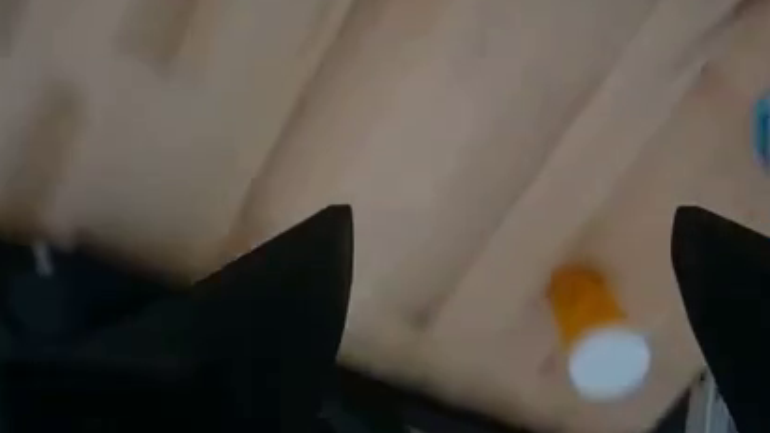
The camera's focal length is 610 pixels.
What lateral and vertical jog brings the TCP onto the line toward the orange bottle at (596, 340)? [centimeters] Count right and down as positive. (6.2, 16.8)
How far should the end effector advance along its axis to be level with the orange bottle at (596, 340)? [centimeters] 18.0
